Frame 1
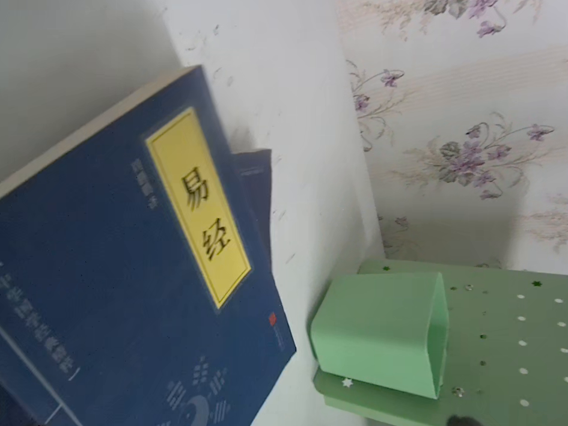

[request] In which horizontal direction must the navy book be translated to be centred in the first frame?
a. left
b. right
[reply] b
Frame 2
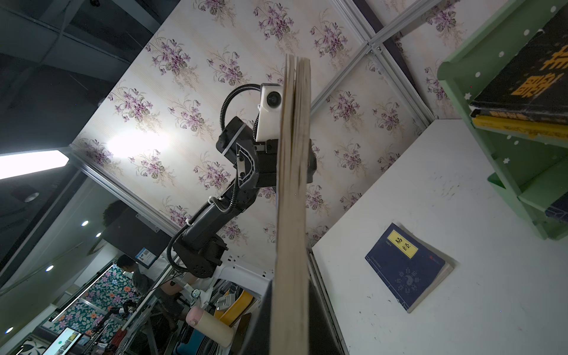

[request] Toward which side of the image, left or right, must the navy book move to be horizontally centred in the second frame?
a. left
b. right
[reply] a
